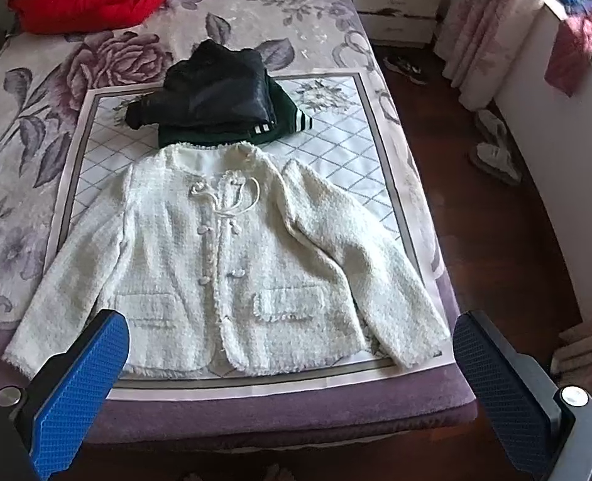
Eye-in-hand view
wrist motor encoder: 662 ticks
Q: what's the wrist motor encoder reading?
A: the wrist motor encoder reads 662 ticks.
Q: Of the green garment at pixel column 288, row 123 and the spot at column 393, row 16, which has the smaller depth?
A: green garment at pixel column 288, row 123
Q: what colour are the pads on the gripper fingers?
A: blue
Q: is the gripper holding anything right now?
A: no, its fingers are open and not holding anything.
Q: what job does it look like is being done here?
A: it looks like clothes are being laid out and folded on a bed.
